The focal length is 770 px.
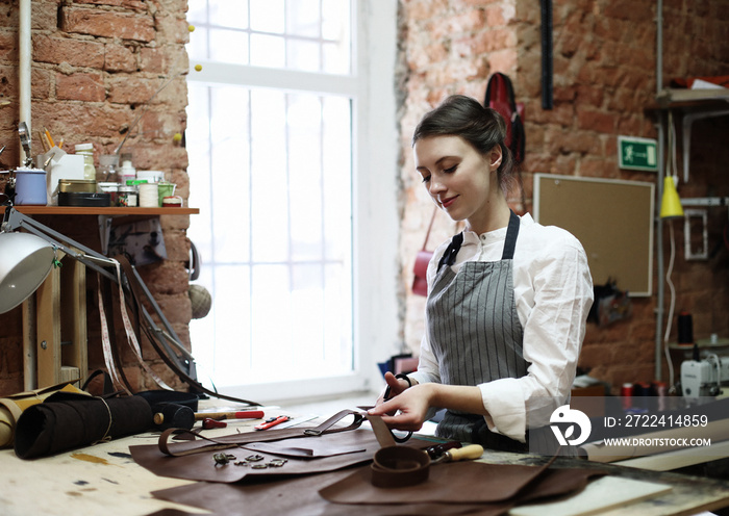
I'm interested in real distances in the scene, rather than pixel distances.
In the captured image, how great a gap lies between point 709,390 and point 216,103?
2.37 meters

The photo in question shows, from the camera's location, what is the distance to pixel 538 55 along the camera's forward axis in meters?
3.21

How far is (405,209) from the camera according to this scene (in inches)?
140

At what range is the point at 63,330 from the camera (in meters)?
2.21

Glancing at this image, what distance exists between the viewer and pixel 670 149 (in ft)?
11.9

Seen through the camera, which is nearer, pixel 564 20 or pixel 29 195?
pixel 29 195

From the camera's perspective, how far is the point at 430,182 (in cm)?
182

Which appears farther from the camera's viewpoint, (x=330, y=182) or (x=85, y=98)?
(x=330, y=182)

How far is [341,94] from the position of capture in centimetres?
357

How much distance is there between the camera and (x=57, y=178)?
2.17 metres

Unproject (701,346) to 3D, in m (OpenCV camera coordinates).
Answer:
(1.56, 0.41, 3.55)

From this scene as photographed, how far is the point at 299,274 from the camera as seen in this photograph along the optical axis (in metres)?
3.49

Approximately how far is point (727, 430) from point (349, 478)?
2.24 m

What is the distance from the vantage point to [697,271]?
151 inches

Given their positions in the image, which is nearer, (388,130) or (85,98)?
(85,98)

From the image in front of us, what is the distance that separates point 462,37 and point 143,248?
5.62 feet

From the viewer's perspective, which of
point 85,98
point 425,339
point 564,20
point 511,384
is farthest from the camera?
point 564,20

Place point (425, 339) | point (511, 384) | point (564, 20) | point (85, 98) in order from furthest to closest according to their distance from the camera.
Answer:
1. point (564, 20)
2. point (85, 98)
3. point (425, 339)
4. point (511, 384)

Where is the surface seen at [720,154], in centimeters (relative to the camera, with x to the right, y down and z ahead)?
(183, -53, 396)

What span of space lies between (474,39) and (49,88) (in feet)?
5.80

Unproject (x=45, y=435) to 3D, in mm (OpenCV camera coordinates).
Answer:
(-636, 354, 1533)

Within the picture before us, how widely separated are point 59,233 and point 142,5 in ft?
2.58

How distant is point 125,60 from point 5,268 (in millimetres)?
939
